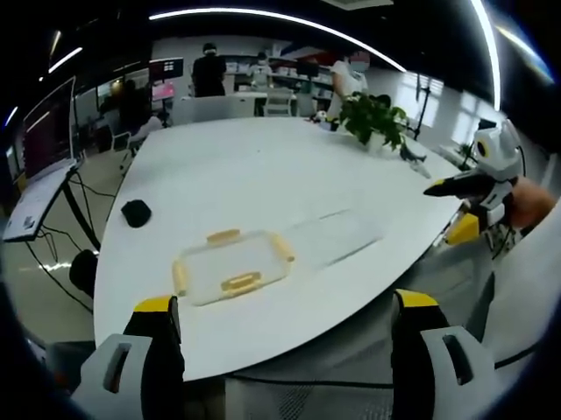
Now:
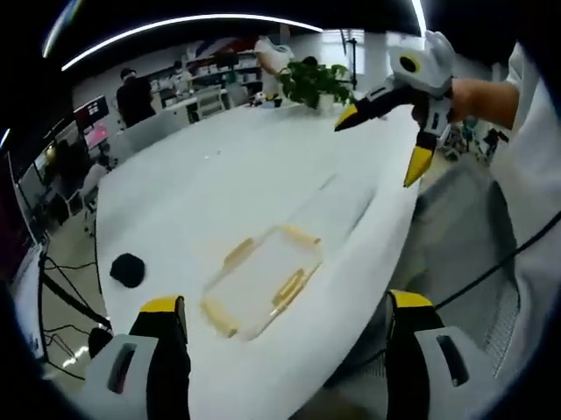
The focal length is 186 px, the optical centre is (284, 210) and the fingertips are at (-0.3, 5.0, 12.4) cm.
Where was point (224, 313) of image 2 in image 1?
[185, 277]
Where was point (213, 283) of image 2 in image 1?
[192, 251]
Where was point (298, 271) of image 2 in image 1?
[255, 273]
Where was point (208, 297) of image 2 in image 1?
[182, 259]
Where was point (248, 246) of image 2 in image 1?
[232, 236]
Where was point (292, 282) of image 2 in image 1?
[245, 278]
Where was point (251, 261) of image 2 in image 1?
[229, 249]
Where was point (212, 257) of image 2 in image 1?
[204, 230]
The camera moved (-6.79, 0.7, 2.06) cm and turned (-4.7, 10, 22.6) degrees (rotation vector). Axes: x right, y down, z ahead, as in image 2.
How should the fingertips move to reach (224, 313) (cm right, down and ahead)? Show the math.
Match in image 1: (185, 277)
Lens distortion: too large to triangulate
Estimated depth ~ 21.9 cm
Right of the camera ~ -8.3 cm
Down from the camera ~ 14.3 cm
Offset = (right, down, depth) - fingertips = (-8.3, 14.3, 21.9) - (-0.3, 5.0, 12.4) = (-8.0, 9.3, 9.5) cm
Between the fingers? no
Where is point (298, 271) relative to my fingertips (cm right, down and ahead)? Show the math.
Match in image 1: (255, 273)
Lens distortion: small
Without the rotation = (255, 273) rotated by (4.7, -10, -22.6) degrees = (247, 271)
Shift in x = 247 - 298 = -51 px
Pixels from centre = 247 - 284 = -37 px
Depth = (focal length * move right - pixels from centre * move ahead) / shift = (186 * (-6.79) - (-37) * 2.06) / (-51) = (-1262.94 - (-76.22)) / (-51) = -1186.72 / (-51) = 23.3 cm
Right of the camera ~ 1.7 cm
Down from the camera ~ 8.0 cm
Offset = (right, down, depth) - fingertips = (1.7, 8.0, 23.3) - (-0.3, 5.0, 12.4) = (2.0, 3.0, 10.9) cm
Between the fingers? no
